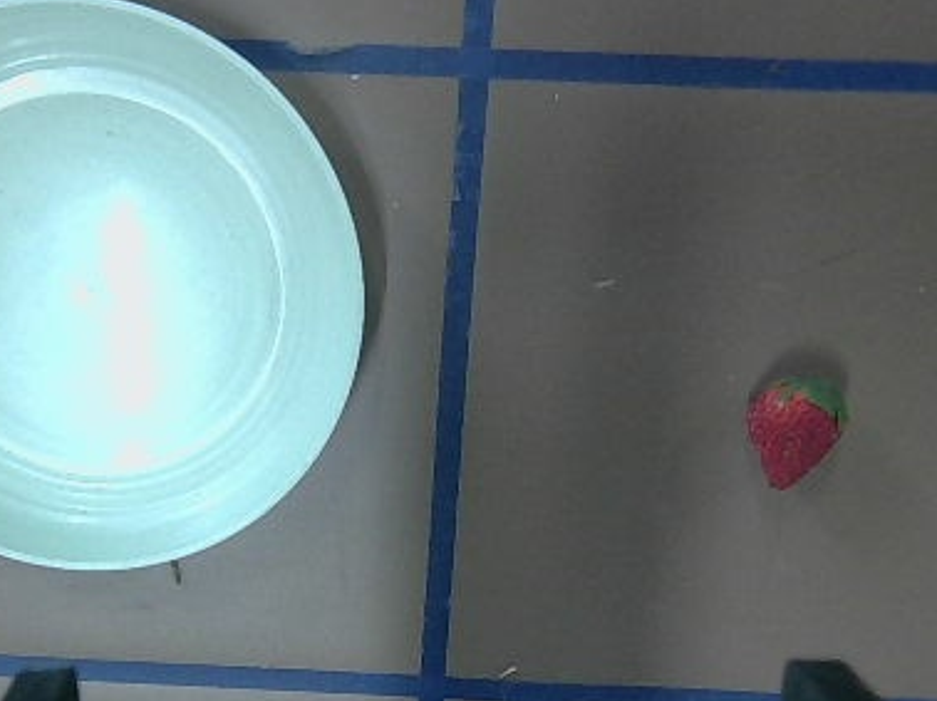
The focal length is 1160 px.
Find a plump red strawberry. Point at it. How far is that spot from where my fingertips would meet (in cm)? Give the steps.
Where the fingertips would meet: at (427, 688), depth: about 15.9 cm
Plump red strawberry: at (801, 412), depth: about 39.4 cm
Forward = object depth - fingertip depth = 39.4 - 15.9 = 23.5 cm
Right of the fingertips: about 14.4 cm
Down from the fingertips: about -3.7 cm
Total distance = sqrt(forward^2 + right^2 + down^2) = sqrt(23.5^2 + 14.4^2 + (-3.7)^2) = 27.8 cm
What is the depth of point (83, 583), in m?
0.453
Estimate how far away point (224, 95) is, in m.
0.383
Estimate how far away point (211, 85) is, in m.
0.383
